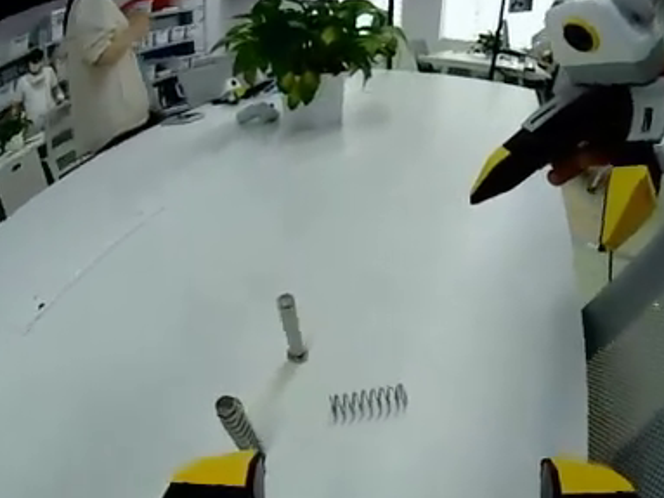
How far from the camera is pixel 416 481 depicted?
0.182 metres

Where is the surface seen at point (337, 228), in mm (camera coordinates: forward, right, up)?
(429, 6, 24)

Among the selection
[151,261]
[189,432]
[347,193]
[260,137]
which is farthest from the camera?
[260,137]

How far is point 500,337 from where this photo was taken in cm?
26.8

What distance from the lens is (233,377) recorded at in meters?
0.263

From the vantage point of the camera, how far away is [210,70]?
1.315 metres

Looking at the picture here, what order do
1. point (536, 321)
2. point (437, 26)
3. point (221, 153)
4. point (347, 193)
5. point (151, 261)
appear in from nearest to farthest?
point (536, 321) → point (151, 261) → point (347, 193) → point (221, 153) → point (437, 26)

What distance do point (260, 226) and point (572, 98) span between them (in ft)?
1.185

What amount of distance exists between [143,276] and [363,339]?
27.1 centimetres

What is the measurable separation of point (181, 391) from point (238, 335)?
0.227 feet

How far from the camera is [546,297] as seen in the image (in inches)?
11.84

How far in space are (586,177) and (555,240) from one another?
2.897 m

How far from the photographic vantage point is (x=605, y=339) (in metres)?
0.252

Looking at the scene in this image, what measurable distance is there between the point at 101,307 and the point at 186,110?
1156mm

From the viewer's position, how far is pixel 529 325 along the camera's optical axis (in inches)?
10.84

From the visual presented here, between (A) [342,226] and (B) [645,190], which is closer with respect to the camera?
(B) [645,190]

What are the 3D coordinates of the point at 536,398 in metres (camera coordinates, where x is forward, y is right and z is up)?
(0.216, 0.143, -0.106)

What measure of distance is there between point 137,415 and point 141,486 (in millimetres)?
60

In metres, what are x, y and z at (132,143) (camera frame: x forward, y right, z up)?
(0.978, -0.625, 0.333)

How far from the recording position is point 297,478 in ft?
0.633

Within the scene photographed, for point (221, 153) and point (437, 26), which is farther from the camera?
point (437, 26)

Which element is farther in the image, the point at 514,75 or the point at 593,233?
the point at 514,75

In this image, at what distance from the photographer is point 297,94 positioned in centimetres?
71.7
